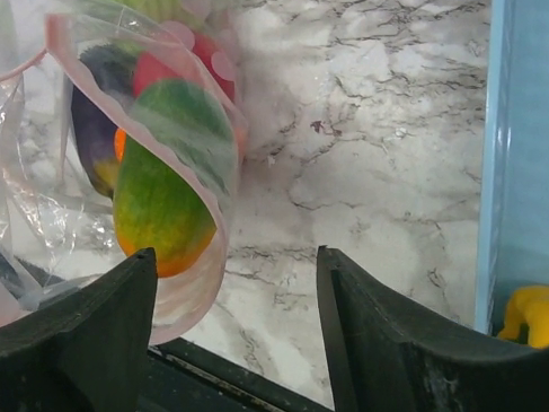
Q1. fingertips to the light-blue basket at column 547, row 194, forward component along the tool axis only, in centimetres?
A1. 9.1

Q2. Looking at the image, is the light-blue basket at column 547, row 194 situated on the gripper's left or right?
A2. right

